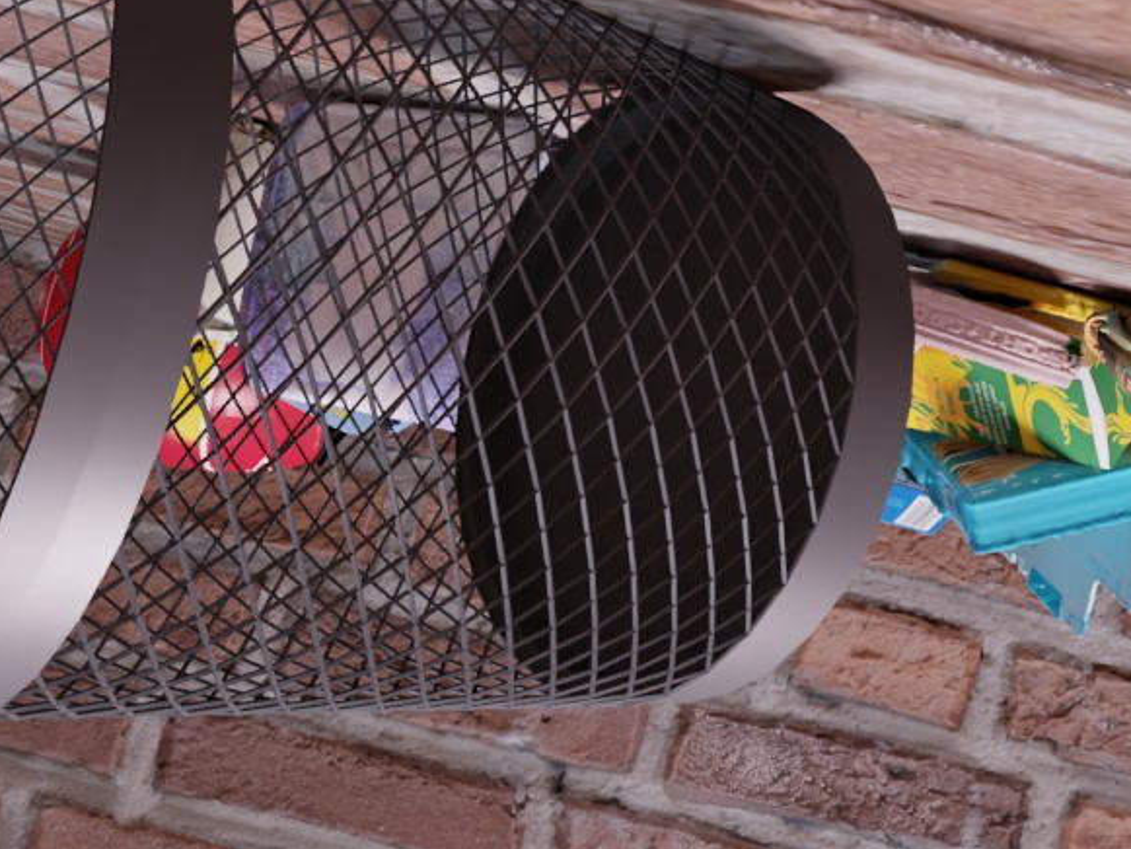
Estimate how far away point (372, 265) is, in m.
0.70
